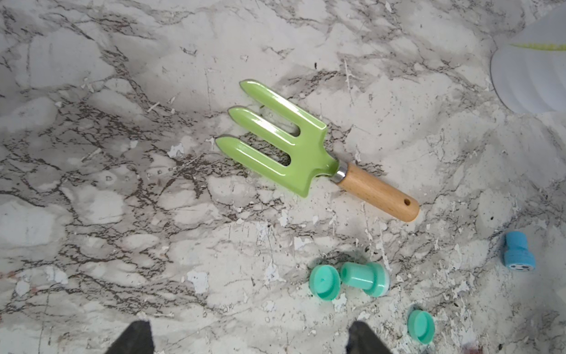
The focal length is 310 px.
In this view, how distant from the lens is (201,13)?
246 millimetres

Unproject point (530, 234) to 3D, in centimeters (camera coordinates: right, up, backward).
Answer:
(30.8, -6.6, -43.6)

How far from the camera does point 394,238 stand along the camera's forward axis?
31.8cm

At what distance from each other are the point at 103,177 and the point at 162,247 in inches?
2.38

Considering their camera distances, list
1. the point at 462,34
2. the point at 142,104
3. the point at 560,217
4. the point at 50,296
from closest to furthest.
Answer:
1. the point at 50,296
2. the point at 142,104
3. the point at 462,34
4. the point at 560,217

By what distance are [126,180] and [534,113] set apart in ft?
1.659

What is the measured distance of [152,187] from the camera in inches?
8.30

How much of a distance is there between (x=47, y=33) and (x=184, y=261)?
17.6 cm

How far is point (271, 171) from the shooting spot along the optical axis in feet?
0.830

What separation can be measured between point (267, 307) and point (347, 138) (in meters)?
0.161

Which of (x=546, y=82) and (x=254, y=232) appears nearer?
(x=254, y=232)

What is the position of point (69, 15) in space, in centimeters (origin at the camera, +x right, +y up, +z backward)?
(-15.1, 10.7, -19.5)

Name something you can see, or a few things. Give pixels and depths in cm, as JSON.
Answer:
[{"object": "green garden fork", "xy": [282, 140], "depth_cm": 26.2}]

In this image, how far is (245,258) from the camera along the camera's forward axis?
0.240 m

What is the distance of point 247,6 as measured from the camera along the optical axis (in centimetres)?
26.9

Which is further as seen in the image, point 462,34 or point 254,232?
point 462,34

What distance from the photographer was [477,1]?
46.0cm

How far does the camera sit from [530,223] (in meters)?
0.439
